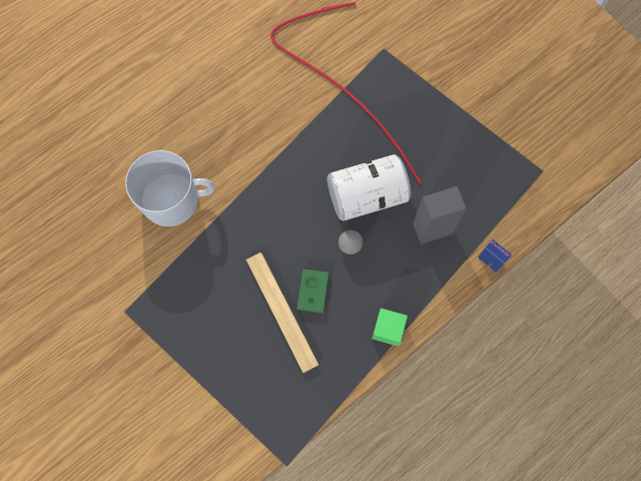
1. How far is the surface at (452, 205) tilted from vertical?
89°
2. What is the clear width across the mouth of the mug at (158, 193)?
0.09 metres
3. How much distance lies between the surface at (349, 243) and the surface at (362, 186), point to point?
0.08 metres
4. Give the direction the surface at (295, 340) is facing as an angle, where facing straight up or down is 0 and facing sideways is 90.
0°
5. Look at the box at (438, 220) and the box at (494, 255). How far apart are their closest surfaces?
0.05 metres
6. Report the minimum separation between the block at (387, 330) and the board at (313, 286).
0.08 metres
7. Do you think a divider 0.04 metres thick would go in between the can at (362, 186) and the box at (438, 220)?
No
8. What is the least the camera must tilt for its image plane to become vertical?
73°
